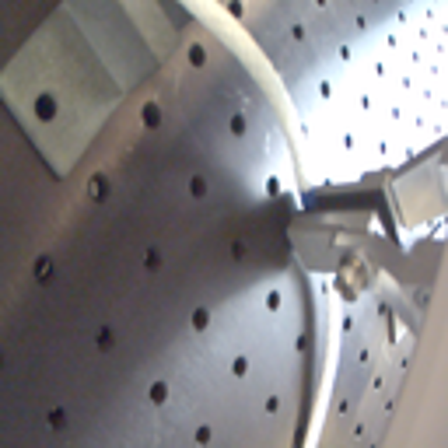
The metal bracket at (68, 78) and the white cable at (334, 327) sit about 13.6 cm from each other.
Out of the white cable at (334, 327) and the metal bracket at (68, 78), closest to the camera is the metal bracket.
